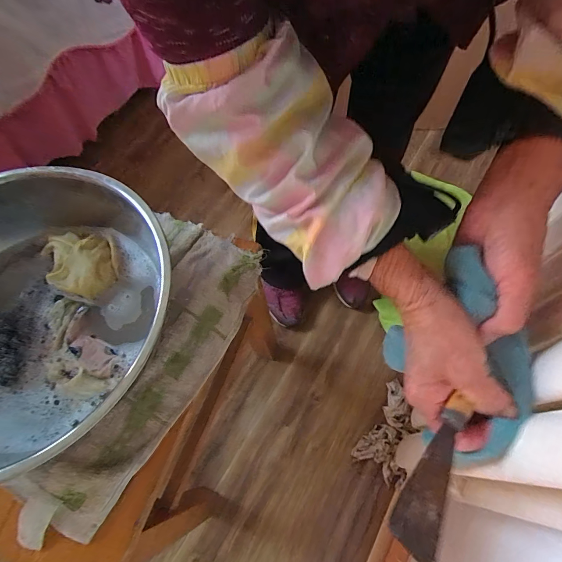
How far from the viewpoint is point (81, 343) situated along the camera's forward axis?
0.37m

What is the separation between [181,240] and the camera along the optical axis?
0.46 metres

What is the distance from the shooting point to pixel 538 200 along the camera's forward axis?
0.24 meters

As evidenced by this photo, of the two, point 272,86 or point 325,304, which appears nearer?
point 272,86

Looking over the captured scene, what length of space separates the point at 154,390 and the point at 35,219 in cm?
32.7

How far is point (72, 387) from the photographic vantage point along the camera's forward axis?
1.137 feet

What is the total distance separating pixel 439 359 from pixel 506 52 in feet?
0.71

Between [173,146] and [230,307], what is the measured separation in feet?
2.86

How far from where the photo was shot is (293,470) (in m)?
0.75

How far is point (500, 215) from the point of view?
0.25 m

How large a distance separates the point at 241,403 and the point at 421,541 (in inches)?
24.79

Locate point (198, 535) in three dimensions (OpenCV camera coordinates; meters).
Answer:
(-0.163, 0.506, 0.693)

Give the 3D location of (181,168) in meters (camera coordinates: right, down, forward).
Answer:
(-0.308, -0.348, 1.082)

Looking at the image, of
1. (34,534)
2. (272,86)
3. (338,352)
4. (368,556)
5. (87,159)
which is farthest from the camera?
(87,159)

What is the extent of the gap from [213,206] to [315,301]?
1.417 ft

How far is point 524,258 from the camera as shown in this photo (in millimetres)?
243

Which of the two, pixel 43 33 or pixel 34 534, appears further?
pixel 43 33

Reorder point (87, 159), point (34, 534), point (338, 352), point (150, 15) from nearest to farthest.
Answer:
1. point (150, 15)
2. point (34, 534)
3. point (338, 352)
4. point (87, 159)

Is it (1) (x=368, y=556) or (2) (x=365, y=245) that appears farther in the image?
(1) (x=368, y=556)

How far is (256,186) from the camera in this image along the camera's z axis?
10.03 inches

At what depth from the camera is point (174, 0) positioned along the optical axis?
18.5 centimetres

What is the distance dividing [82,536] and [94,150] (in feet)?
3.48

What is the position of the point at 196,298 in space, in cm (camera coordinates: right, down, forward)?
(-10.2, 2.1, 42.0)
